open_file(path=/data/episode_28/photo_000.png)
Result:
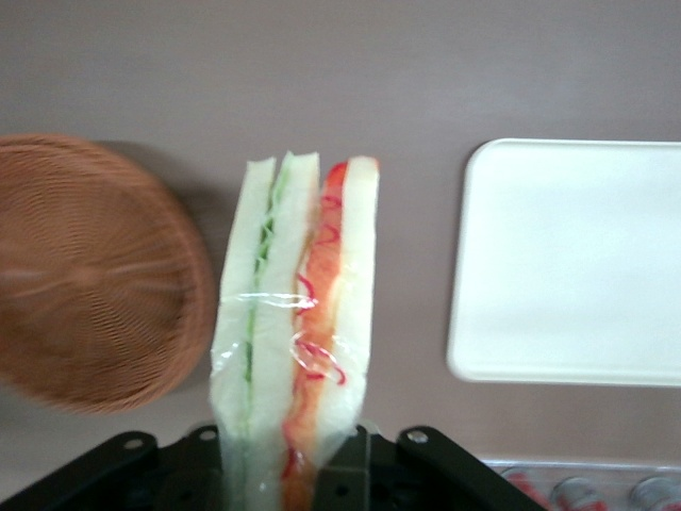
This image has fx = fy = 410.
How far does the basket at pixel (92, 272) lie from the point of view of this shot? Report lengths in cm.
roughly 44.2 centimeters

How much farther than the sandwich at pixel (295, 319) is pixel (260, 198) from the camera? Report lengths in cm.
roughly 2.8 centimeters

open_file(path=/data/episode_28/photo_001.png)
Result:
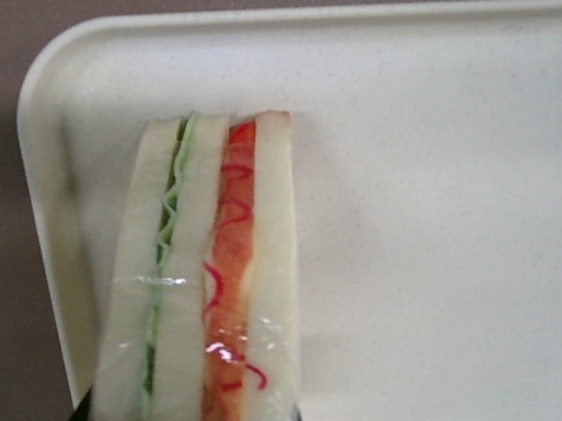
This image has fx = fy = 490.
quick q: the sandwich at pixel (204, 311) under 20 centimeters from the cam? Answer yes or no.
yes

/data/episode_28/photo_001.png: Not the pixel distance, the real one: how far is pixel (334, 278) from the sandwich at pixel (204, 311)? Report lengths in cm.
roughly 7.9 centimeters

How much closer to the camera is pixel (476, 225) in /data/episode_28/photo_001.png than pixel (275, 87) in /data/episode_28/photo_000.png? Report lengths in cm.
20.8 centimeters

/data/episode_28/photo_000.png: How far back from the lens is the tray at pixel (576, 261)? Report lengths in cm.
roughly 43.3 centimeters

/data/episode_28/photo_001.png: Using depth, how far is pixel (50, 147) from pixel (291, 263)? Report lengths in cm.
roughly 9.6 centimeters

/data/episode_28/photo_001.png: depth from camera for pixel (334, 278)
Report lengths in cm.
roughly 18.9 centimeters

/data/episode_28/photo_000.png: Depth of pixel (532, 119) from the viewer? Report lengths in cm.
roughly 39.8 centimeters

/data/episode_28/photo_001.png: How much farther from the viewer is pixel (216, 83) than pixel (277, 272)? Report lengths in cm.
roughly 3.8 centimeters

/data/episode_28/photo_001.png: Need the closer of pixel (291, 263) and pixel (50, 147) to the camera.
pixel (291, 263)

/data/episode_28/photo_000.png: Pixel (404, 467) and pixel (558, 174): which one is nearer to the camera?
pixel (404, 467)

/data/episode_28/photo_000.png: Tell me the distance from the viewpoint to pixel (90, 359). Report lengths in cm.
roughly 47.2 centimeters

